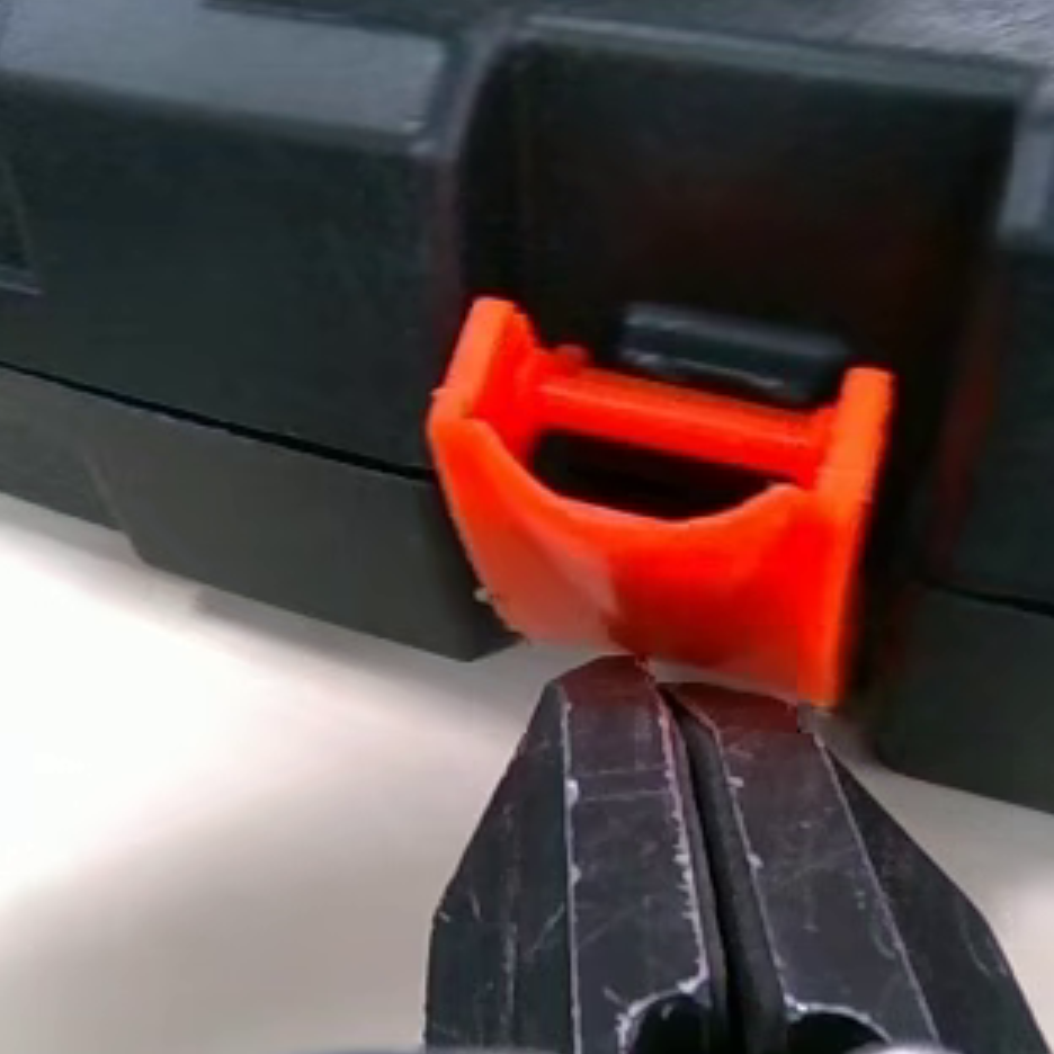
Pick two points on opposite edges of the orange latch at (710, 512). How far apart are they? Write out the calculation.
Real size ≈ 2.8 cm
Edges: (432, 461), (868, 541)
Size in the image = √((868 - 432)² + (541 - 461)²) = 443 px
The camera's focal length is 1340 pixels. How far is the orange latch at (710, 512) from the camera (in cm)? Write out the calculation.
Distance from the camera = focal length × real size / size in the image = 1340 × 2.8 / 443 = 8.5 cm
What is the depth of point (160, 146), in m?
0.09
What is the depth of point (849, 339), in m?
0.09
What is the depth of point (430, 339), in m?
0.09
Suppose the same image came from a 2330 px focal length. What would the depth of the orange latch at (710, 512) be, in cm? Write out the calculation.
Distance from the camera = focal length × real size / size in the image = 2330 × 2.8 / 443 = 14.7 cm
